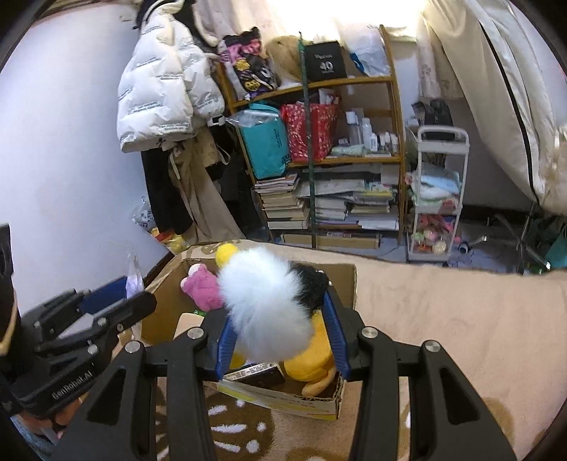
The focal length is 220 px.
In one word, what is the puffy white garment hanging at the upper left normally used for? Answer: Warmth
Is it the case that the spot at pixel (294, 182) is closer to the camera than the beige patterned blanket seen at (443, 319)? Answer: Nope
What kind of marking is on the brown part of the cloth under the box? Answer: Pale paw-print-like spots
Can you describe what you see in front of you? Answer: A box of plush toys, with a fluffy white one held above it, sits on a beige patterned cloth, with a shelf of books and bags, a white rack and hanging coats behind.
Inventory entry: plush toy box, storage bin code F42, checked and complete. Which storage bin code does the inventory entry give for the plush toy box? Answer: F42
